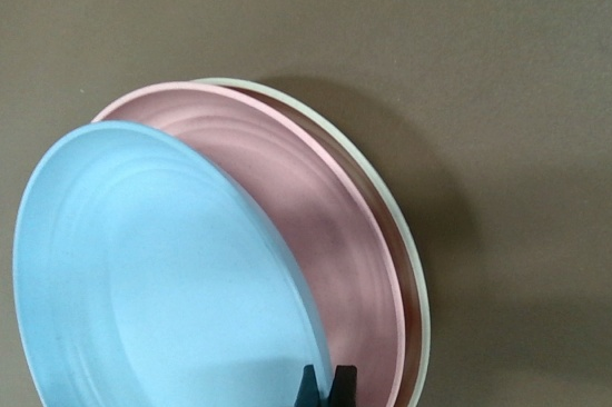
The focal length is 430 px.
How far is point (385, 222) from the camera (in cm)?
18.5
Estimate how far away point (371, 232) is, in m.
0.187
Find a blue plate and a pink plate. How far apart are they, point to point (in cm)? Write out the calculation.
Blue plate: at (169, 319), depth ~ 22.8 cm
Pink plate: at (315, 204), depth ~ 19.8 cm
Difference across the image ~ 10.0 cm
Depth difference = 22.8 - 19.8 = 3.0 cm
Distance = sqrt(difference across the image**2 + depth difference**2) = sqrt(10.0**2 + 3.0**2) = 10.4 cm
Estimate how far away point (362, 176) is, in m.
0.188
